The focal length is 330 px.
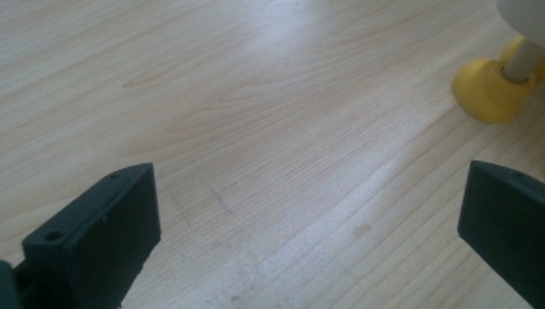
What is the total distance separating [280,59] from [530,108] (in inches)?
6.74

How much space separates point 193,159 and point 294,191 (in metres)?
0.065

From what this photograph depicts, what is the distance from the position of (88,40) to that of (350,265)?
25.7 cm

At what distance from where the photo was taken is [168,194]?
190 millimetres

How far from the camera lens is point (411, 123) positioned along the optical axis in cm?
21.1

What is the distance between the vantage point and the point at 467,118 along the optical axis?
212 mm

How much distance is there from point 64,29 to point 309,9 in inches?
8.00

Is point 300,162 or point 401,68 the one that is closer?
point 300,162

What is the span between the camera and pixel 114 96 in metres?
0.231

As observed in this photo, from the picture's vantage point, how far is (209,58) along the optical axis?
247mm

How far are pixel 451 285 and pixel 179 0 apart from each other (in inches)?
11.36

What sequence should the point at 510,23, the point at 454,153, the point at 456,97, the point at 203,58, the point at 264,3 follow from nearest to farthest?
1. the point at 510,23
2. the point at 454,153
3. the point at 456,97
4. the point at 203,58
5. the point at 264,3

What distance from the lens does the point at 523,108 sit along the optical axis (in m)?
0.215

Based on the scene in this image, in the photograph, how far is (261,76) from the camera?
235 millimetres

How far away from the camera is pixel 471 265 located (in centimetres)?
16.4

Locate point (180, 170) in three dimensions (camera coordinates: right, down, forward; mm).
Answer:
(-55, 10, 198)

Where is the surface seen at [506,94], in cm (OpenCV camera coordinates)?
(14.1, -3.6, 19.7)

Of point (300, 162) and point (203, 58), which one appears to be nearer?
point (300, 162)

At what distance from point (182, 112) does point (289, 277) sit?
0.416 feet

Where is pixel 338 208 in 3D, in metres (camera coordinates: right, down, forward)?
(0.036, 0.030, 0.182)

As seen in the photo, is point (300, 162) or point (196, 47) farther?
point (196, 47)

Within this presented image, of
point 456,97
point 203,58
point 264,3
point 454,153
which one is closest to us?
point 454,153

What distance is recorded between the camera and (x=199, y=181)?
0.637 ft
